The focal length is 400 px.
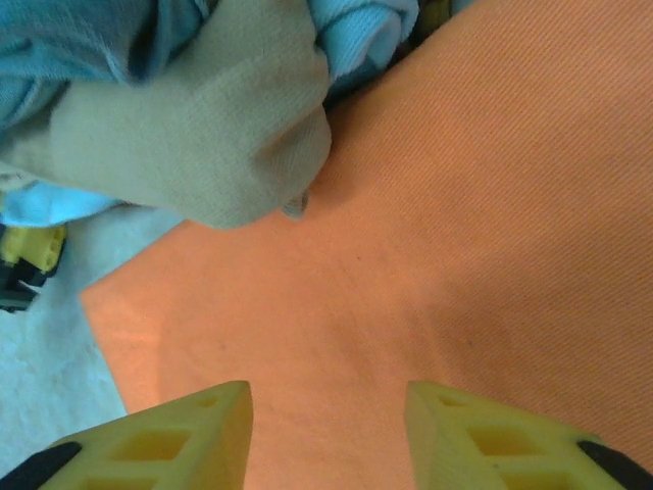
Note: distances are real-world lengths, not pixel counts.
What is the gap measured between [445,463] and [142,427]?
0.05 meters

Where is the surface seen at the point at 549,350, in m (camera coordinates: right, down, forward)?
(0.072, 0.033, 0.129)

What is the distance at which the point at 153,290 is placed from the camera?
230mm

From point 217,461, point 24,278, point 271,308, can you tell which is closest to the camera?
point 217,461

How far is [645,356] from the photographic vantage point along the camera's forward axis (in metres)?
0.12

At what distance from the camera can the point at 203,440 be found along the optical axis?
0.213 ft

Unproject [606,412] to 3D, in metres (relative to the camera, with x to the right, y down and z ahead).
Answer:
(0.086, 0.050, 0.122)

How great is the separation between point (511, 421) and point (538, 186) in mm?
79

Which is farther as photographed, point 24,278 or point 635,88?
point 24,278

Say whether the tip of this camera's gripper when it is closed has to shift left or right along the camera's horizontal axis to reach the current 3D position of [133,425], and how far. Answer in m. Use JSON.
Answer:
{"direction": "left", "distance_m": 0.035}

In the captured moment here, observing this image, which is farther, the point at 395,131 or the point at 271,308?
the point at 271,308

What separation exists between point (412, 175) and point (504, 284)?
0.05 m

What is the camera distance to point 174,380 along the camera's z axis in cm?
23.9

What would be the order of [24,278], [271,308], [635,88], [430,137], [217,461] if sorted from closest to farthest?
[217,461] → [635,88] → [430,137] → [271,308] → [24,278]

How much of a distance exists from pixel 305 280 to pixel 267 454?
99 millimetres

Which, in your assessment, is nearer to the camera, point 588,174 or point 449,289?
point 588,174

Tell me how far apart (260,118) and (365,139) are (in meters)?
0.05

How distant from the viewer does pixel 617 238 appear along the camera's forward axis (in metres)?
0.11

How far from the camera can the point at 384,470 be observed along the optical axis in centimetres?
17.1

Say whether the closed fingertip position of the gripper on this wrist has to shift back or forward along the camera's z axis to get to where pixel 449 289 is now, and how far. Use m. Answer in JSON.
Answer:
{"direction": "forward", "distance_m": 0.051}

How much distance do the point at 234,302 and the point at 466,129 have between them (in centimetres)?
13.5

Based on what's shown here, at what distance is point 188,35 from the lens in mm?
102

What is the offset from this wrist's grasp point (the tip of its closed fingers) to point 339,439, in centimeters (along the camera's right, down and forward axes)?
(0.5, 5.1, 8.8)

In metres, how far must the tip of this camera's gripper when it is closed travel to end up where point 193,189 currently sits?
0.07

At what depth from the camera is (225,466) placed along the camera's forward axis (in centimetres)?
7.3

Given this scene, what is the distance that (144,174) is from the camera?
0.12 m

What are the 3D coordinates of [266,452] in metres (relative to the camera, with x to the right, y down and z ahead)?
(-0.031, 0.105, 0.206)
